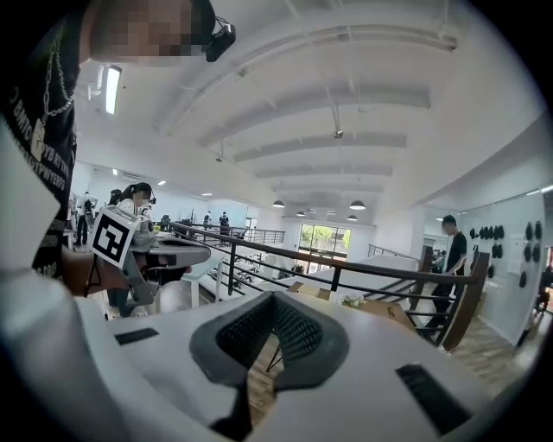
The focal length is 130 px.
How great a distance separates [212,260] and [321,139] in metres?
3.778

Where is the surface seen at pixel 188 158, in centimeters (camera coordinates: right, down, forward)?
(-275.5, -211.3, 338.7)

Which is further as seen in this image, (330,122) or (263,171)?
(263,171)

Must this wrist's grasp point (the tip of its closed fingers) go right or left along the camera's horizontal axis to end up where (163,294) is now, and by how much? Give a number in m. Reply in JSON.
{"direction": "left", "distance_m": 1.736}

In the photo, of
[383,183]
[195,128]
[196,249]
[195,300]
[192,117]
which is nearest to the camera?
[196,249]

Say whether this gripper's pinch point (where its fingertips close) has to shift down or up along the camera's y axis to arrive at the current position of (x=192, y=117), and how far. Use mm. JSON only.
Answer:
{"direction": "up", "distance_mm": 2621}

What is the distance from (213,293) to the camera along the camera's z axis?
1821 millimetres

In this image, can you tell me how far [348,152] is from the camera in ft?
10.653

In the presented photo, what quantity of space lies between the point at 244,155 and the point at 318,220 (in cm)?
445.7

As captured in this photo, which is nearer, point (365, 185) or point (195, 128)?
point (195, 128)

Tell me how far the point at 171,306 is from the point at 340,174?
5.912 metres

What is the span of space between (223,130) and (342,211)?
19.352 ft

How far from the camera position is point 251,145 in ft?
12.333

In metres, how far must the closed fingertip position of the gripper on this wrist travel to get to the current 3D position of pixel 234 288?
1.983

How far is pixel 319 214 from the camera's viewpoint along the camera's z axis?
6.395m

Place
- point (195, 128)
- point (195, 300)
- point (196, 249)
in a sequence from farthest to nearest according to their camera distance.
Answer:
point (195, 128)
point (195, 300)
point (196, 249)

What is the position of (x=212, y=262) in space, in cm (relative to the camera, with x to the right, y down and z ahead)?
(-75.6, 43.9, 141.4)

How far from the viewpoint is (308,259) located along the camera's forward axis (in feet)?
4.181

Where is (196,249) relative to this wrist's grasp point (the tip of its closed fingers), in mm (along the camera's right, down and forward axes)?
(-133, -12, 100)

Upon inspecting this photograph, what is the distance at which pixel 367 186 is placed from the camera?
15.720 feet

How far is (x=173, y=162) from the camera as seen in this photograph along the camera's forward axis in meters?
3.065

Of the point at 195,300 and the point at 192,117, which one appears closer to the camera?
the point at 195,300

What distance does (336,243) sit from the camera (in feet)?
20.356

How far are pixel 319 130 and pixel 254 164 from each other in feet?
9.736

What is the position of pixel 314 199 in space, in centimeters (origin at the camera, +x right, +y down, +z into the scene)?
(189.2, -129.6, 638.1)

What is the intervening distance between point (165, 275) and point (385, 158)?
16.224 feet

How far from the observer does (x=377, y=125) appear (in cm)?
202.5
